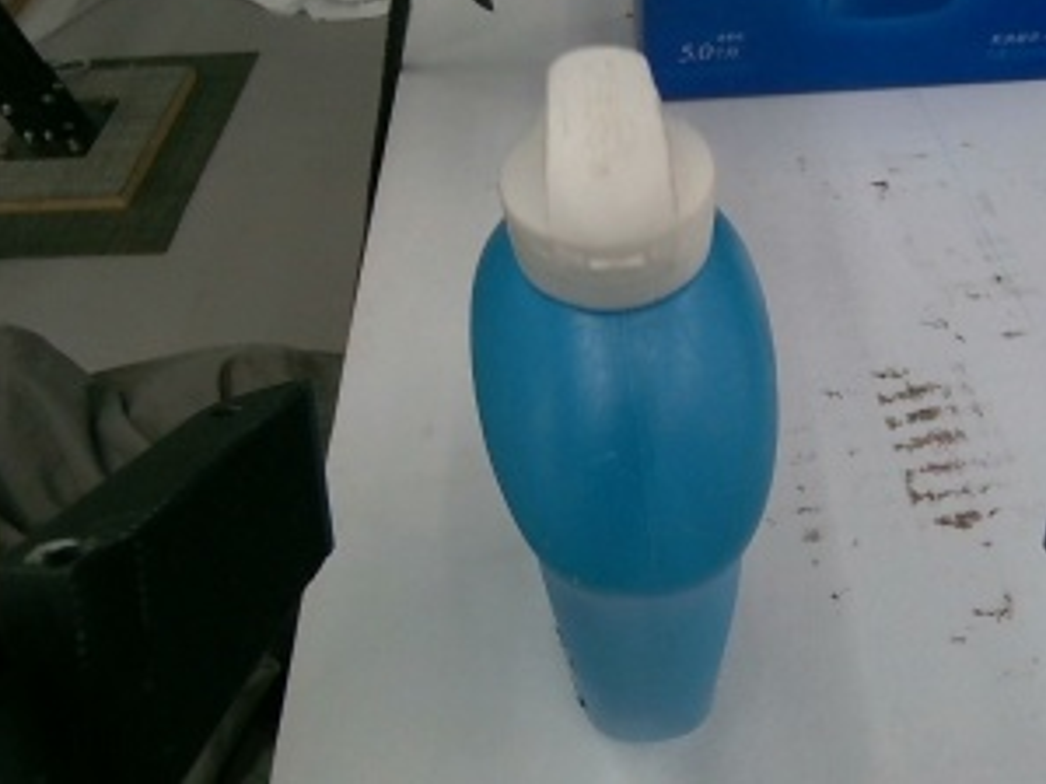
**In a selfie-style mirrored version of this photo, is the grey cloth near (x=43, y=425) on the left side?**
No

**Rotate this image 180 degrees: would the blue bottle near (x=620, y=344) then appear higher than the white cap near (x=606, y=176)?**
Yes

